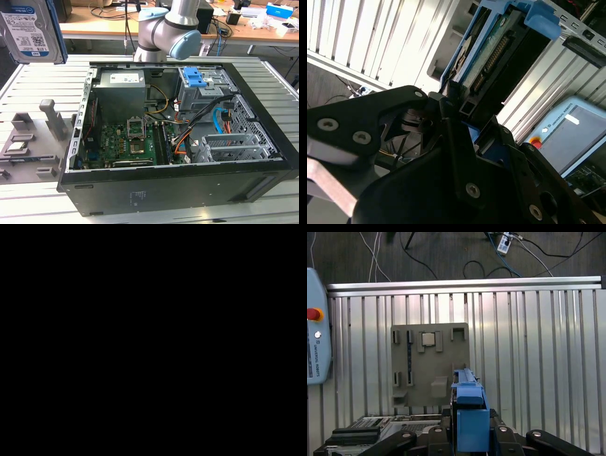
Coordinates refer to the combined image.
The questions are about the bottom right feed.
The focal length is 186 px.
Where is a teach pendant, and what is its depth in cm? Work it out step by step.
Pixel: (316, 344)
Opposite edges: (319, 278), (319, 383)
Size in pixels = 383 − 278 = 105 px
Actual size ≈ 26.7 cm
Distance from the camera = focal length × actual size / size in pixels = 186 × 26.7 / 105 = 47.3 cm
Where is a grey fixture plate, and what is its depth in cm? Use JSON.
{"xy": [415, 372], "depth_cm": 49.1}
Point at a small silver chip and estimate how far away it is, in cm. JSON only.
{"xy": [429, 338], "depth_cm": 48.6}
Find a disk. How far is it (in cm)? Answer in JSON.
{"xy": [469, 405], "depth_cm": 12.7}
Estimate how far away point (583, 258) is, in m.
1.391
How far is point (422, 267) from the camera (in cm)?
135.9
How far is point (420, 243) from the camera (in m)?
1.361
